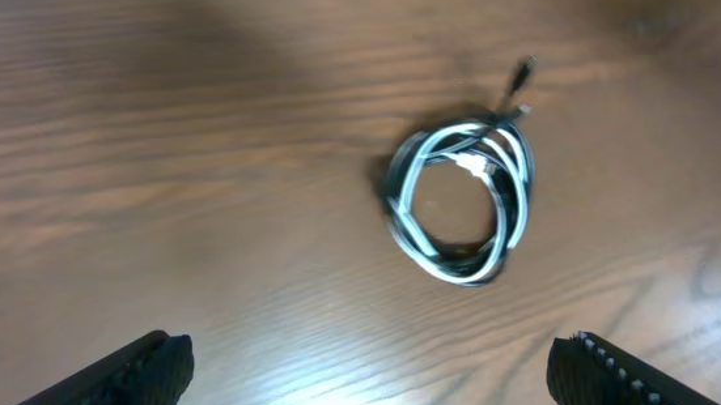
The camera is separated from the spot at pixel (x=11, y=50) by 26.3 cm.
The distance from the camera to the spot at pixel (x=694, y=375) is 37.2 cm.
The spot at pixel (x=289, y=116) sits 30.3 cm from the camera.
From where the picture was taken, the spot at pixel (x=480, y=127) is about 31.3 cm away.
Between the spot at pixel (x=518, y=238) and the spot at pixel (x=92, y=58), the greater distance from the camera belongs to the spot at pixel (x=518, y=238).
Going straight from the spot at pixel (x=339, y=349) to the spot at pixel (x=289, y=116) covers 16.6 cm.
